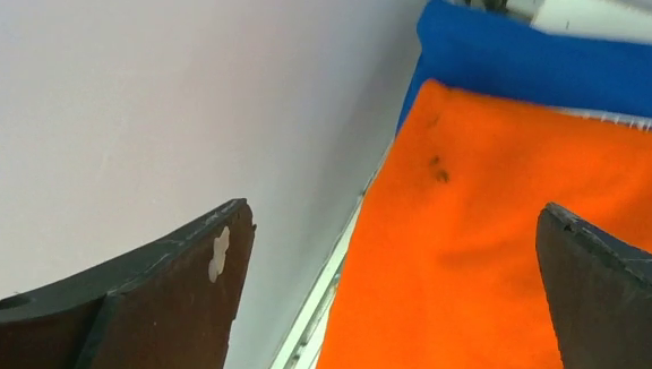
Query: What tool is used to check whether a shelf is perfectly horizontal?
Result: A spirit level
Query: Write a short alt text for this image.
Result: A gripper's view of an orange cloth beside a blue one.
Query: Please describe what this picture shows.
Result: Two dark gripper fingers reach over a bright orange cloth, with a blue cloth behind it and a plain pale surface to the left.
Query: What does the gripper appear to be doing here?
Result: Handling pieces of cloth
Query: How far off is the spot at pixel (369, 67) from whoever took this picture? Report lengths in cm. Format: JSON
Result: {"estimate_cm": 29.2}
